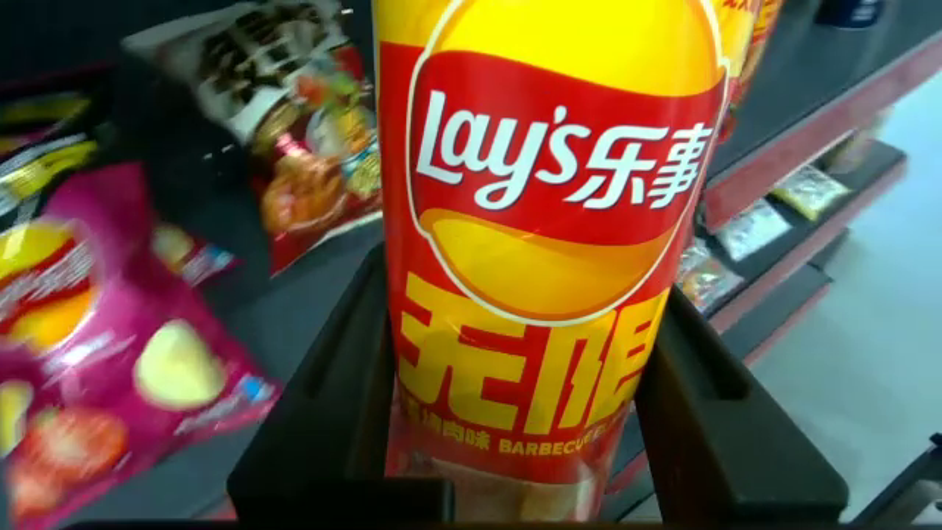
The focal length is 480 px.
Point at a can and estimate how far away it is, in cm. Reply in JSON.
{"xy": [551, 122], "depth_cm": 7.2}
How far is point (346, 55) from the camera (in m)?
0.408
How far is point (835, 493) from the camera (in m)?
0.073
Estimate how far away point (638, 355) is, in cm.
9.9
